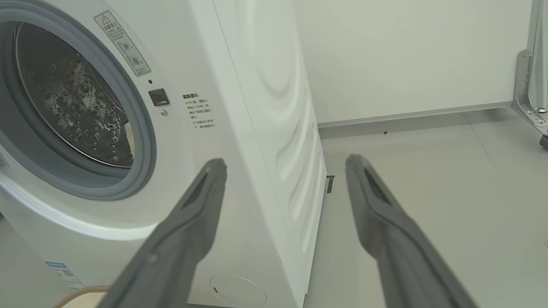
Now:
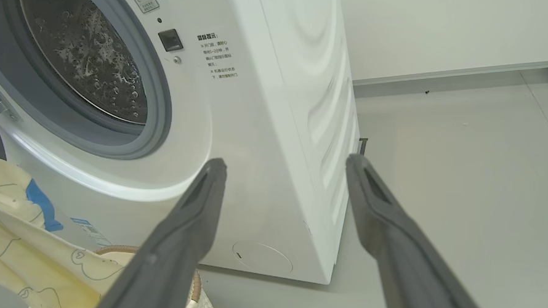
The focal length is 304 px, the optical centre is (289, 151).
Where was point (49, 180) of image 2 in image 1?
[29, 223]
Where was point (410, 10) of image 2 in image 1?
[365, 63]
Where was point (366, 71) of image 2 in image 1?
[329, 115]
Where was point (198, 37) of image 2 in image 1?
[183, 96]
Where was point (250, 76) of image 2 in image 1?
[226, 126]
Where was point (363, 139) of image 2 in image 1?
[330, 176]
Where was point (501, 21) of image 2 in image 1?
[442, 71]
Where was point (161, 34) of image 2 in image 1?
[151, 92]
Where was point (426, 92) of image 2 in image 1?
[385, 133]
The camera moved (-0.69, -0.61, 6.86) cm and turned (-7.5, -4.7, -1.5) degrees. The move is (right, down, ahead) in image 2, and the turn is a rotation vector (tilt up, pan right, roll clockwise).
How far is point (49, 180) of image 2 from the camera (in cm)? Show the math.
Same point in image 1: (29, 223)
Lens distortion: too large to triangulate
Depth by eye ≈ 61.1 cm
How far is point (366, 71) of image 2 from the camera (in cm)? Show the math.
Same point in image 1: (329, 115)
Lens distortion: small
With the camera's turn undone = (329, 115) rotated by (7.5, 4.7, 1.5) degrees = (358, 74)
Parallax in x = 358 − 366 = -8 px, too small to triangulate
Depth by eye ≈ 100.5 cm
